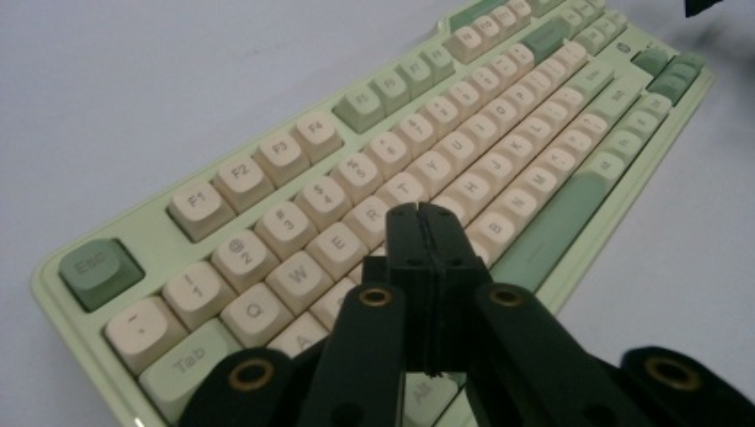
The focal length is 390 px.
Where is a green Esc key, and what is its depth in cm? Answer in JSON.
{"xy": [100, 271], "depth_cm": 11.9}
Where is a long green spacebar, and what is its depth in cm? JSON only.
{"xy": [526, 264], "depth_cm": 14.9}
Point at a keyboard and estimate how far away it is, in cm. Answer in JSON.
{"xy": [515, 125], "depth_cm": 19.8}
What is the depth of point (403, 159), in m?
0.166
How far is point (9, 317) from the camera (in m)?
0.142
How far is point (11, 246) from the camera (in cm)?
15.7
